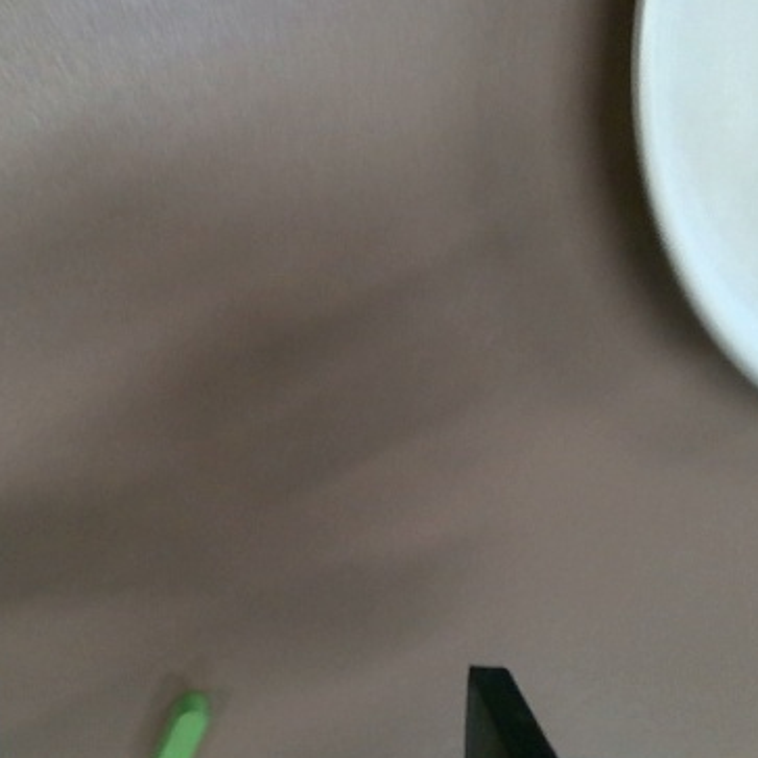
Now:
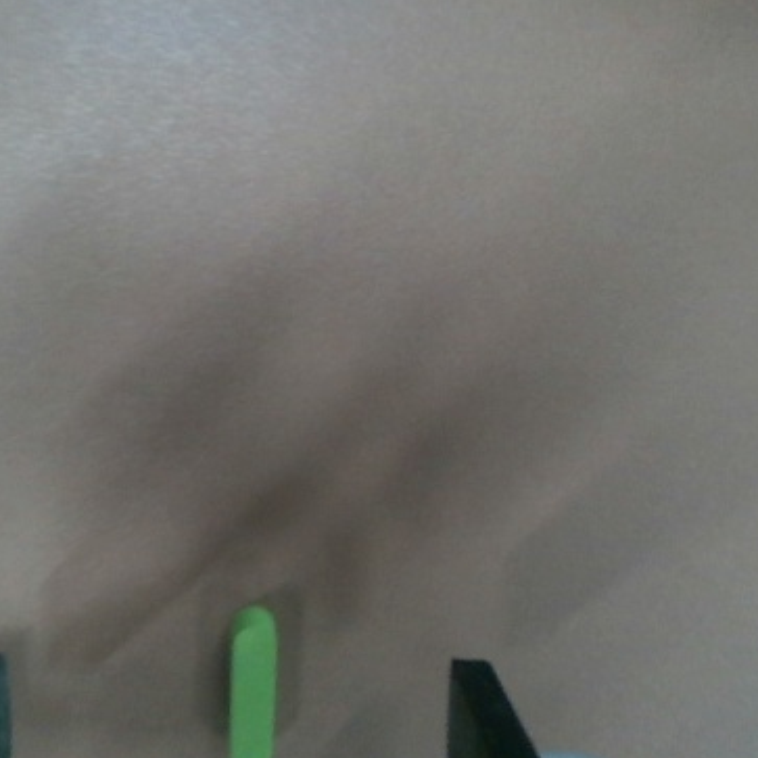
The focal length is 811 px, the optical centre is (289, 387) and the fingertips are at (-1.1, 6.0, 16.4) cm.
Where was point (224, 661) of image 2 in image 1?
[162, 727]
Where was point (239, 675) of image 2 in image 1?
[172, 739]
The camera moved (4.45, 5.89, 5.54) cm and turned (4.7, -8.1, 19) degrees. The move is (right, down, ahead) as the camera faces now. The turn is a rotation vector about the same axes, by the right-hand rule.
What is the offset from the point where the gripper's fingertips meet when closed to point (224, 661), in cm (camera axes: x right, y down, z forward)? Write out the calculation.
Same point in image 1: (162, 727)
Lens distortion: small
Corrected for the turn = (162, 727) rotated by (-4.7, 8.1, -19) degrees = (406, 811)
Parallax in x = 406 - 224 = 182 px
Pixels from centre = 406 - 289 = 117 px
Depth = (focal length * move right - pixels from centre * move ahead) / parallax = (811 * 4.45 - 117 * 5.54) / 182 = (3608.95 - 648.18) / 182 = 2960.77 / 182 = 16.3 cm
Right of the camera = (x - centre x) * depth / focal length = (224 - 289) * 16.3 / 811 = -1.3 cm
Down from the camera = (y - centre y) * depth / focal length = (661 - 387) * 16.3 / 811 = 5.5 cm
Offset = (right, down, depth) - fingertips = (-1.3, 5.5, 16.3) - (-1.1, 6.0, 16.4) = (-0.2, -0.5, -0.1) cm
Would closing now pinch that exact spot? yes
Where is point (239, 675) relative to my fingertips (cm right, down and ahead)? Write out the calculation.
Same point in image 1: (172, 739)
Lens distortion: small
Corrected for the turn = (172, 739) rotated by (-4.7, 8.1, -19) degrees = (420, 821)
Parallax in x = 420 - 239 = 181 px
Pixels from centre = 420 - 289 = 131 px
Depth = (focal length * move right - pixels from centre * move ahead) / parallax = (811 * 4.45 - 131 * 5.54) / 181 = (3608.95 - 725.74) / 181 = 2883.21 / 181 = 15.9 cm
Right of the camera = (x - centre x) * depth / focal length = (239 - 289) * 15.9 / 811 = -1.0 cm
Down from the camera = (y - centre y) * depth / focal length = (675 - 387) * 15.9 / 811 = 5.6 cm
Offset = (right, down, depth) - fingertips = (-1.0, 5.6, 15.9) - (-1.1, 6.0, 16.4) = (0.1, -0.4, -0.5) cm
Would closing now pinch that exact spot? yes
